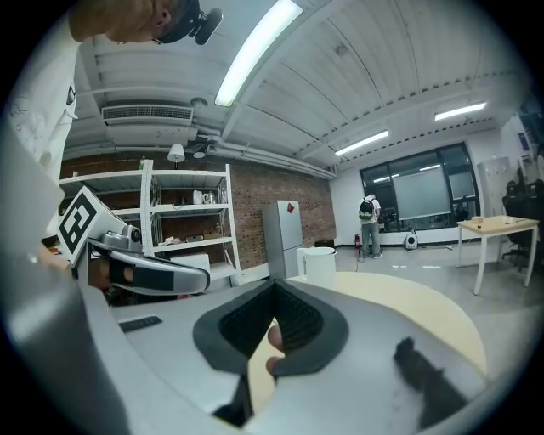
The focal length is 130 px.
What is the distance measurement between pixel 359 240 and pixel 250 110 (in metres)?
4.624

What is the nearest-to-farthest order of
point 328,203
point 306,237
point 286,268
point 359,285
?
1. point 359,285
2. point 286,268
3. point 306,237
4. point 328,203

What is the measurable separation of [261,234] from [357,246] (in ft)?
10.678

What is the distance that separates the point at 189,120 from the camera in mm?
1345

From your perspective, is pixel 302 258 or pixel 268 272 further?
pixel 268 272

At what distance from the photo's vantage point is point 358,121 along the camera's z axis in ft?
6.317

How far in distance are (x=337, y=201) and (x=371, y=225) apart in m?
2.089

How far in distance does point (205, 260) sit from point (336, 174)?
4652 mm

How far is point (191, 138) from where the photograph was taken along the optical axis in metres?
1.685

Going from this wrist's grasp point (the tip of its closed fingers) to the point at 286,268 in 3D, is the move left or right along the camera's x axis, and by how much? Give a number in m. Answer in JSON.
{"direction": "right", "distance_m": 0.206}

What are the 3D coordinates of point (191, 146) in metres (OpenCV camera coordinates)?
(-1.473, -1.250, 1.886)

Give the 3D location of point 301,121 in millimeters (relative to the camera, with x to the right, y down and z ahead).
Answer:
(504, -1818, 2085)

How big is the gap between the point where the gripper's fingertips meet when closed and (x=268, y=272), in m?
2.781

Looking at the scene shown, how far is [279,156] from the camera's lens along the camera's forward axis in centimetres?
266.8

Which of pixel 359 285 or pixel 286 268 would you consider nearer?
pixel 359 285

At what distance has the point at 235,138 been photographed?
94.32 inches

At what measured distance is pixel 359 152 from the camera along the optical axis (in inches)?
131.85

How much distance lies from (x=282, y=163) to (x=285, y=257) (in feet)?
7.106

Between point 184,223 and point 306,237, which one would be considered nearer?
point 184,223

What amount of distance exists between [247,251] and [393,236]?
4226 mm

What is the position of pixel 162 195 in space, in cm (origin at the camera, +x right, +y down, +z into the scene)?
(-176.5, -33.2, 164.2)

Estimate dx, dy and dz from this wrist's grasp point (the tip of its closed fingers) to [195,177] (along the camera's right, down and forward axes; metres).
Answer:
(-1.066, -0.578, 1.431)

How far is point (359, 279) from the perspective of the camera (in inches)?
25.36

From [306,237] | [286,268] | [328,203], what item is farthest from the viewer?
[328,203]

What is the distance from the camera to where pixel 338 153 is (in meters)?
2.646

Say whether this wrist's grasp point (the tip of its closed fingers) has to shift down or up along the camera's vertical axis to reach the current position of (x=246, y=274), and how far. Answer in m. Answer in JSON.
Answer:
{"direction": "down", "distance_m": 1.068}

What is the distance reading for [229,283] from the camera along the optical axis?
201.3 centimetres
